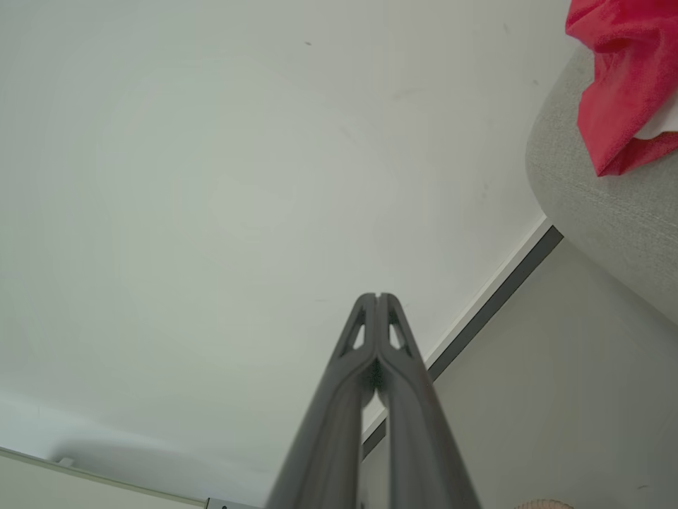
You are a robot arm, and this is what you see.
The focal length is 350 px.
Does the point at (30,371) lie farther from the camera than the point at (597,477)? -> yes
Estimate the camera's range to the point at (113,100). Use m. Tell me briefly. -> The point at (113,100) is at a depth of 0.583 metres.
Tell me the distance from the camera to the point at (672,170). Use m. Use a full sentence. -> From where the picture was taken, the point at (672,170) is about 0.182 metres away.
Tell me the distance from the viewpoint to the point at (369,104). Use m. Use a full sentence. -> The point at (369,104) appears at a camera distance of 0.573 metres.
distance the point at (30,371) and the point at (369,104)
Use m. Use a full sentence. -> The segment joining the point at (30,371) and the point at (369,104) has a length of 0.941 metres.
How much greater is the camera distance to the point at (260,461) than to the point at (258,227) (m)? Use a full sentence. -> Compared with the point at (258,227), the point at (260,461) is farther from the lens by 0.286 metres.
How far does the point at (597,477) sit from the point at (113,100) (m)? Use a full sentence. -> In the real scene, the point at (113,100) and the point at (597,477) are separated by 0.910 metres, point to point.
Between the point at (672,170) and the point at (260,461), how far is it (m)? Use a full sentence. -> In the real scene, the point at (260,461) and the point at (672,170) are separated by 1.083 metres, point to point.
